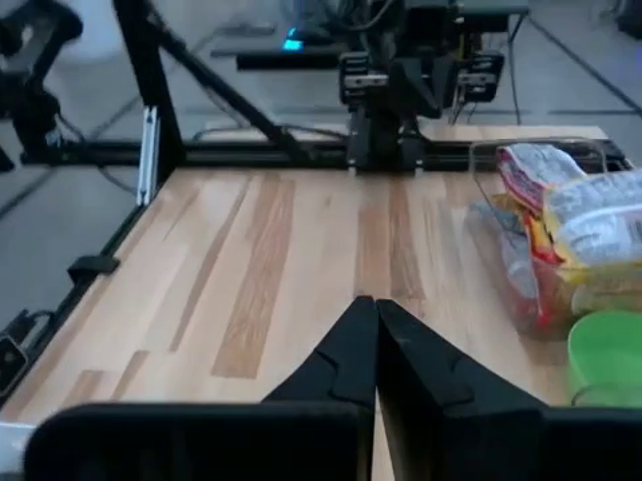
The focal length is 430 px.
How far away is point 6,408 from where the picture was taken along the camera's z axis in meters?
0.41

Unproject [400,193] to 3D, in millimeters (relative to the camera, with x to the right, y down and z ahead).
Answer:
(124, -73, 671)

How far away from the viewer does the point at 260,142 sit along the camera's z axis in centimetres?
79.3

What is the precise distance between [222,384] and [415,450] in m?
0.38

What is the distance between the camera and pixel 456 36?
478 mm

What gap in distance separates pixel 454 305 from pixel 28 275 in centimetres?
201.0

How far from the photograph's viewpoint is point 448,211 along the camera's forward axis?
62.6 centimetres

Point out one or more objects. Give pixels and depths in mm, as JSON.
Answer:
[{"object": "packets", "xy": [593, 221], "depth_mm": 383}]

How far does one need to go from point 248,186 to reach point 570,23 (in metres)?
5.63

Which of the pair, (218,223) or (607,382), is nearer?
(607,382)

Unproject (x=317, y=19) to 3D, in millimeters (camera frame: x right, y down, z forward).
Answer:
(-8, -610, 1200)

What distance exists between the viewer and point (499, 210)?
539 millimetres

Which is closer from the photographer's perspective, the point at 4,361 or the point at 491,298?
the point at 4,361

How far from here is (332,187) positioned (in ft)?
2.27

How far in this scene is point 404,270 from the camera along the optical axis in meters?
0.53

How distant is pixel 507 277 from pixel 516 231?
61 millimetres

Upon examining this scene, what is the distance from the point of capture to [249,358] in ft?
1.45

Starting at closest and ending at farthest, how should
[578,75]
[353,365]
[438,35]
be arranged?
[353,365] < [438,35] < [578,75]
